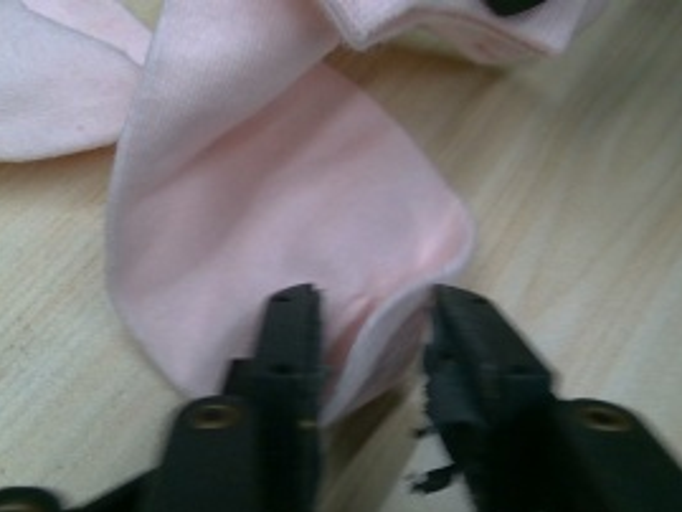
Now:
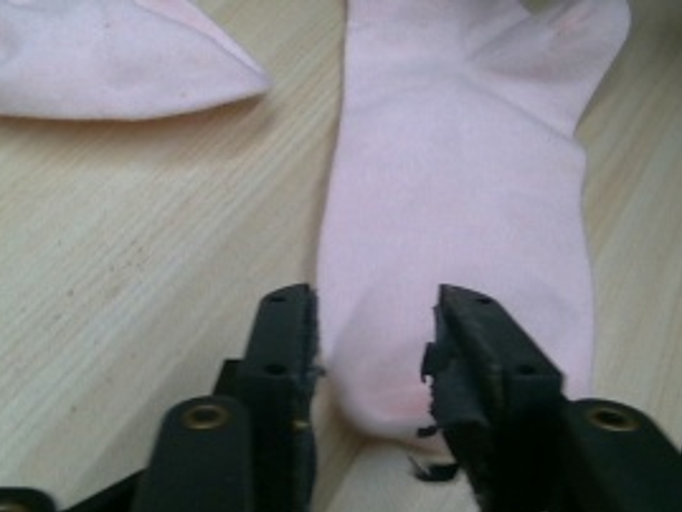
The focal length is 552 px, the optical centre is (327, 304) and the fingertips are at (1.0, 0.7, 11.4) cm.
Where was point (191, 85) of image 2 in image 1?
[91, 115]
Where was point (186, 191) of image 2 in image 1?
[92, 247]
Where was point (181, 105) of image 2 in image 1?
[78, 140]
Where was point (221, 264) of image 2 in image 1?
[126, 347]
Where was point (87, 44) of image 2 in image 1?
out of view
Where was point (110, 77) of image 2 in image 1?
out of view
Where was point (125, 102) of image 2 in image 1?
[6, 140]
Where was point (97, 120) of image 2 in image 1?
out of view
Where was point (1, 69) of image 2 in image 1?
out of view
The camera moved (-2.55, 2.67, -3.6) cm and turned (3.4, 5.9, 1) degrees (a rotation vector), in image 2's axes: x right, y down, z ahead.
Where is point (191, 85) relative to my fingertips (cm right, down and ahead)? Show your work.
Match in image 1: (91, 115)
Lens distortion: small
Without the rotation = (91, 115) rotated by (-3.4, -5.9, -1) degrees = (22, 147)
Parallax in x = 22 - 191 = -169 px
Pixels from centre = 22 - 327 = -305 px
Depth = (focal length * move right - pixels from centre * move ahead) / parallax = (552 * (-2.55) - (-305) * (-3.6)) / (-169) = (-1407.6 - 1098) / (-169) = -2505.6 / (-169) = 14.8 cm
Right of the camera = (x - centre x) * depth / focal length = (191 - 327) * 14.8 / 552 = -3.6 cm
Down from the camera = (y - centre y) * depth / focal length = (85 - 304) * 14.8 / 552 = -5.9 cm
Offset = (right, down, depth) - fingertips = (-3.6, -5.9, 14.8) - (1.0, 0.7, 11.4) = (-4.6, -6.6, 3.4) cm
Would closing now pinch that exact spot? no
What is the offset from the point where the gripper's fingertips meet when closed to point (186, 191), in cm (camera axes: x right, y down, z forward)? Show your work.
Match in image 1: (92, 247)
Lens distortion: small
Without the rotation = (92, 247) rotated by (-3.4, -5.9, -1) degrees = (22, 283)
Parallax in x = 22 - 186 = -164 px
Pixels from centre = 22 - 327 = -305 px
Depth = (focal length * move right - pixels from centre * move ahead) / parallax = (552 * (-2.55) - (-305) * (-3.6)) / (-164) = (-1407.6 - 1098) / (-164) = -2505.6 / (-164) = 15.3 cm
Right of the camera = (x - centre x) * depth / focal length = (186 - 327) * 15.3 / 552 = -3.9 cm
Down from the camera = (y - centre y) * depth / focal length = (191 - 304) * 15.3 / 552 = -3.1 cm
Offset = (right, down, depth) - fingertips = (-3.9, -3.1, 15.3) - (1.0, 0.7, 11.4) = (-4.9, -3.8, 3.9) cm
Would closing now pinch that exact spot? no
